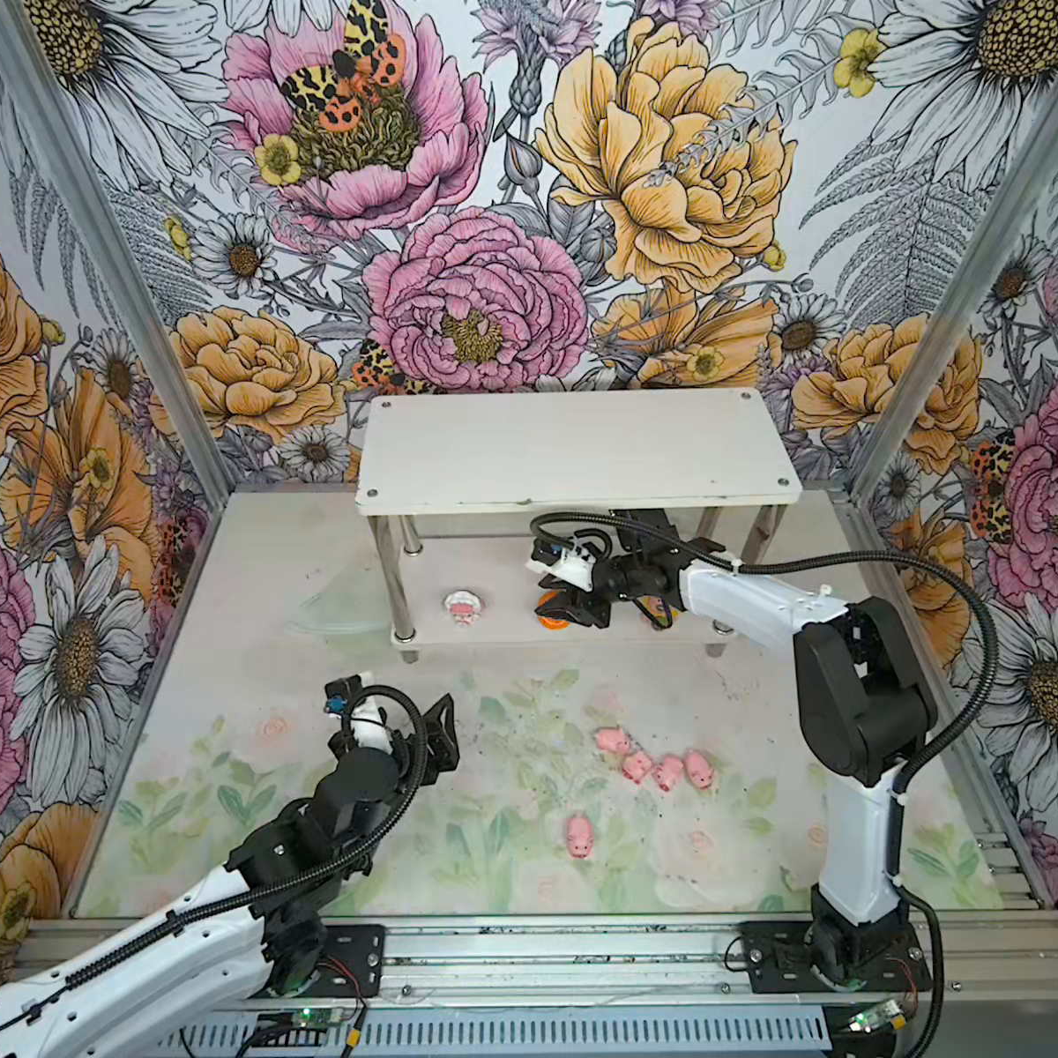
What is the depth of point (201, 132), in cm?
81.8
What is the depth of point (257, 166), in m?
0.847
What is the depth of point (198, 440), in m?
1.146
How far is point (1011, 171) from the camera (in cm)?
86.1
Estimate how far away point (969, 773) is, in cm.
92.4
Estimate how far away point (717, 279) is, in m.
0.975
